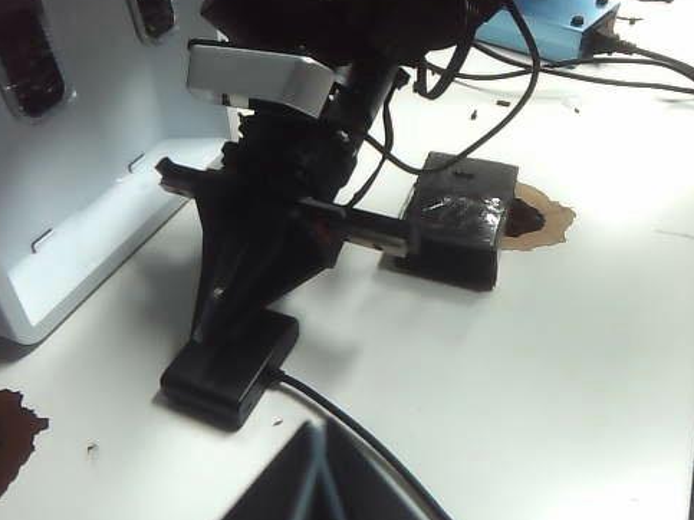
Q1. please estimate depth for the surface at (x=285, y=385)
Round it.
A1. ~14 in

Q2. The surface at (x=141, y=506) to the surface at (x=171, y=364), how far? Round it.
A2. ~3 in

Q3. Tell me the distance from the camera to the surface at (x=171, y=364). Round it.
A3. ~14 in

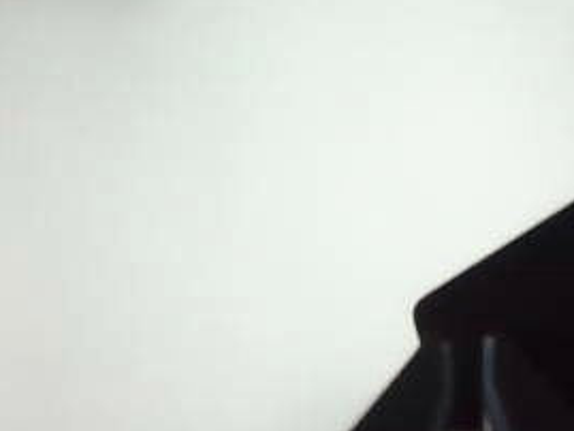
Q4. please estimate depth for the surface at (x=75, y=20)
Round it.
A4. ~12 in

Q5. The surface at (x=75, y=20) to the surface at (x=498, y=370), how far? Round it.
A5. ~9 in

Q6. Tell me the distance from the camera to the surface at (x=208, y=250). Round it.
A6. ~8 in

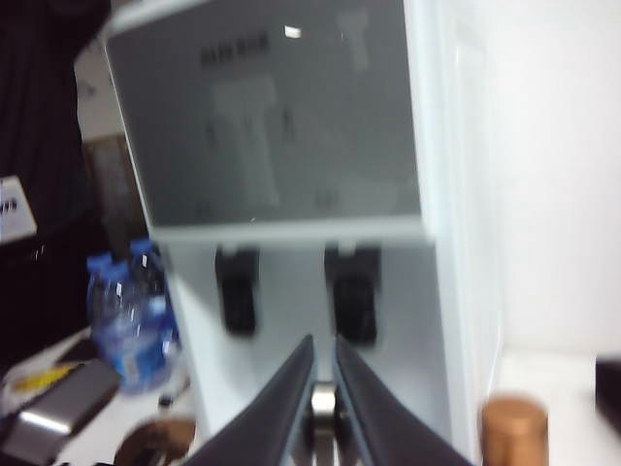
Q7. please estimate depth for the surface at (x=604, y=323)
Round it.
A7. ~19 in

Q8. The surface at (x=462, y=292) to the surface at (x=586, y=402), how far? Round it.
A8. ~9 in

Q9. Tell me the distance from the camera to the surface at (x=458, y=104). Round it.
A9. ~12 in

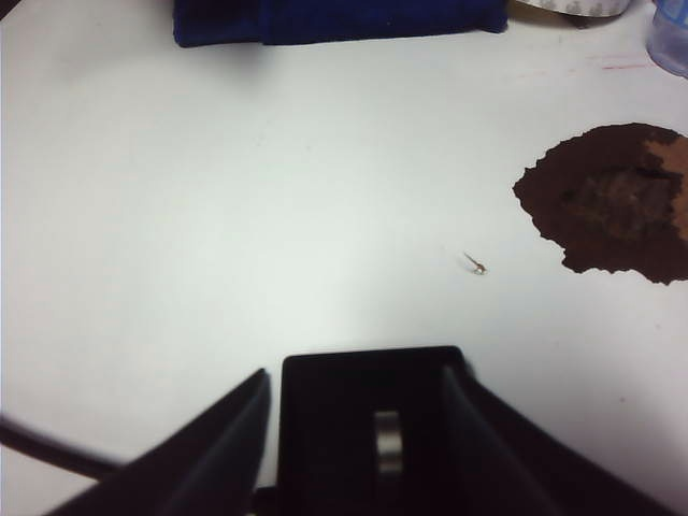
Q10. please estimate depth for the surface at (x=75, y=256)
Round it.
A10. ~7 in

Q11. The surface at (x=603, y=257) to the surface at (x=585, y=43), how far? Round it.
A11. ~6 in

Q12. Tell me the distance from the camera to the surface at (x=617, y=296). Round it.
A12. ~7 in

